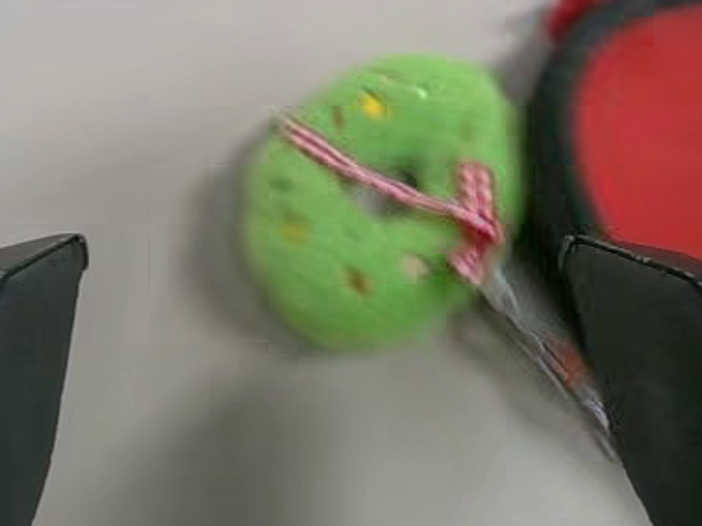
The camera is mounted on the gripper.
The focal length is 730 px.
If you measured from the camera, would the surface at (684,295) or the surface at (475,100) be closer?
The surface at (684,295).

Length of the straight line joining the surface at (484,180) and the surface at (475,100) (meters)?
0.021 m.

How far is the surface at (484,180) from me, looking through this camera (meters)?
0.154 m.

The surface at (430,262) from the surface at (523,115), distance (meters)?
0.050 m.

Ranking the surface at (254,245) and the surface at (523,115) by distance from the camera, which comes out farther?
The surface at (523,115).

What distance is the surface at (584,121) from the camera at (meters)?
0.174 m.

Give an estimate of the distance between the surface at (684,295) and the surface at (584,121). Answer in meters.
0.104 m.

